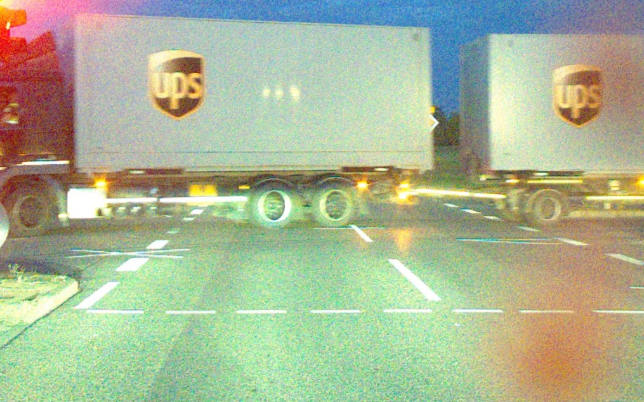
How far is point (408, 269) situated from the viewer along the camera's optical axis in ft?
44.0

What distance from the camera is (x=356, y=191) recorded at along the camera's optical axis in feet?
69.3

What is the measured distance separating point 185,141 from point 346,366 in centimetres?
1284

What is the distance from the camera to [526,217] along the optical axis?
2387cm

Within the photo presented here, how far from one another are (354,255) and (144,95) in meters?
6.14

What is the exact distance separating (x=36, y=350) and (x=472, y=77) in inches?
694

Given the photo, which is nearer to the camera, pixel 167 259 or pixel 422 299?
pixel 422 299

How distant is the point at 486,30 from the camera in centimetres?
2166

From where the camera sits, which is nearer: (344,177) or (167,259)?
(167,259)

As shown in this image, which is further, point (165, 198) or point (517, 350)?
point (165, 198)

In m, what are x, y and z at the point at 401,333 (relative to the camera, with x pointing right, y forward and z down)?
(0.67, 8.75, 1.07)

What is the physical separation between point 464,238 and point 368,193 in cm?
346

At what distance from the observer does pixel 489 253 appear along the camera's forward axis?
1572 cm

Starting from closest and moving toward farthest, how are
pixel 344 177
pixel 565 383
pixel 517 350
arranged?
pixel 565 383 → pixel 517 350 → pixel 344 177

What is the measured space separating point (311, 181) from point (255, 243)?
4.09 m

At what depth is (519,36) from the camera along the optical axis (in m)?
21.8

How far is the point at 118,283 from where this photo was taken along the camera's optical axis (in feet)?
38.8

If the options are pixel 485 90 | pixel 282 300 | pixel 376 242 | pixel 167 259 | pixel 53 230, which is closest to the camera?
pixel 282 300

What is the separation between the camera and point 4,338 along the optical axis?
324 inches

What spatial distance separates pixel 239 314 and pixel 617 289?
4.54 m

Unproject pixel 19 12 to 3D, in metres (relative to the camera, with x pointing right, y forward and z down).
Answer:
(-3.11, 10.36, -1.84)

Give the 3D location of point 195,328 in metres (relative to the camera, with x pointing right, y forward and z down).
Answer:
(-1.10, 8.90, 1.05)

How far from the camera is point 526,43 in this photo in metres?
21.8
